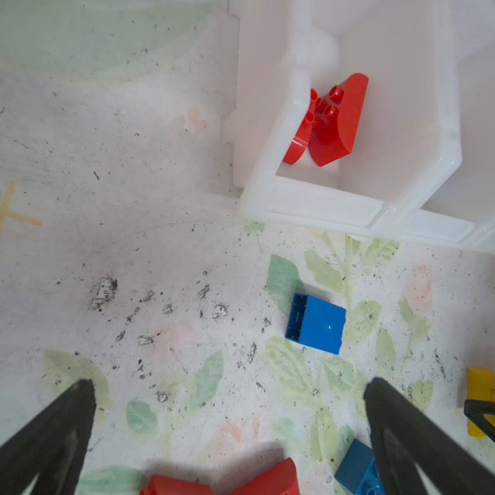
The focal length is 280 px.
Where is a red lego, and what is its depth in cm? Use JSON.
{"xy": [338, 107], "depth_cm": 19.4}
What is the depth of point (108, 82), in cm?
15.7
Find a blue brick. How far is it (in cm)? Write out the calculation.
Position in the image: (317, 320)
Edge pixels: (290, 315), (342, 330)
Span in the image = sqrt((342 - 290)^2 + (330 - 315)^2) = 54 px
Physical span: about 3.8 cm
Depth = focal length * physical span / span in the image = 280 * 3.8 / 54 = 19.7 cm
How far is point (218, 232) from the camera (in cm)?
17.8
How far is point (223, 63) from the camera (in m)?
0.191
